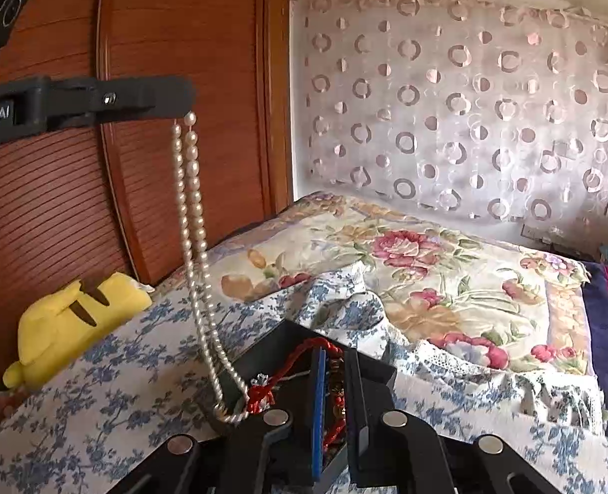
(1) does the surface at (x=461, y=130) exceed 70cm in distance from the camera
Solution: Yes.
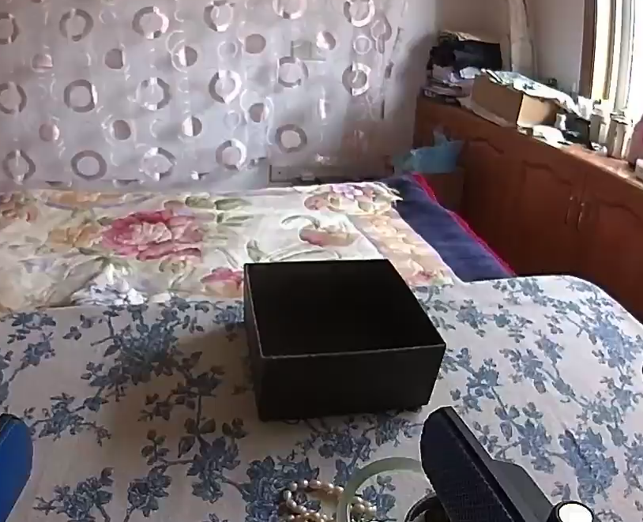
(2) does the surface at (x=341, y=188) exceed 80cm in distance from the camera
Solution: Yes.
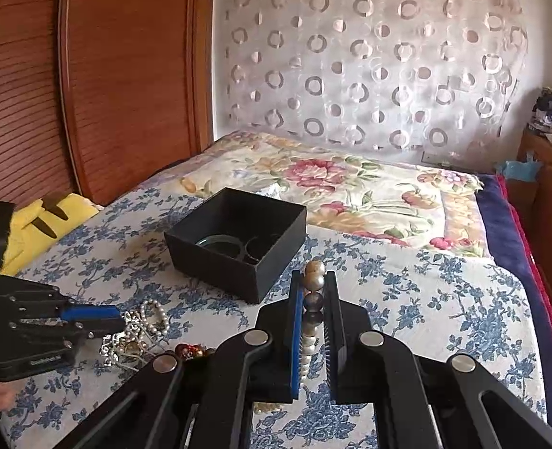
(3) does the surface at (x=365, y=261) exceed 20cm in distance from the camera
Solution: Yes.
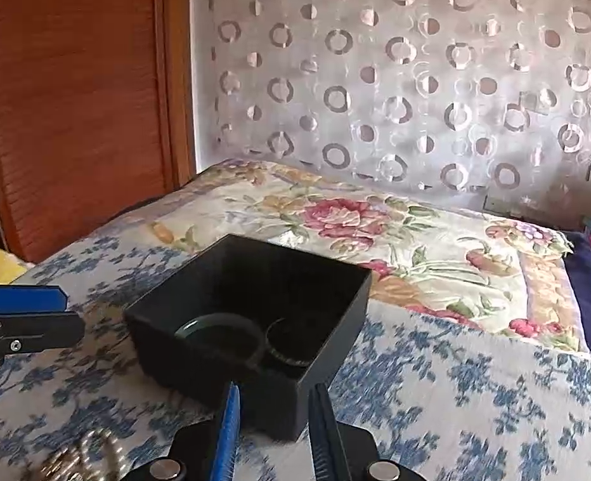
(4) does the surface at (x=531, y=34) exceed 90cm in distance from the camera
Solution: Yes.
